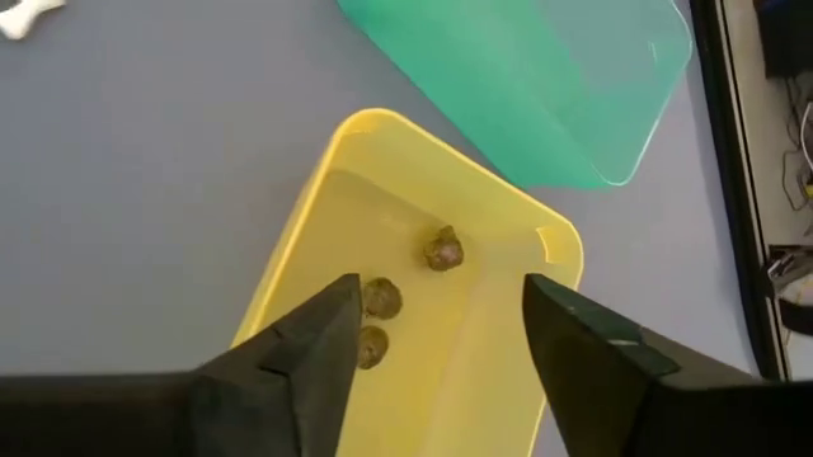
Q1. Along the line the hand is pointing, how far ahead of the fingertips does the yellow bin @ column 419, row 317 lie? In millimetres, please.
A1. approx. 95 millimetres

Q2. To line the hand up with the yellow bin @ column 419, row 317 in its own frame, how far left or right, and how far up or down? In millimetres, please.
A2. left: 3 millimetres, then down: 66 millimetres

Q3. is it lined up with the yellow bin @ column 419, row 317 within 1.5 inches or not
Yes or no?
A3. no

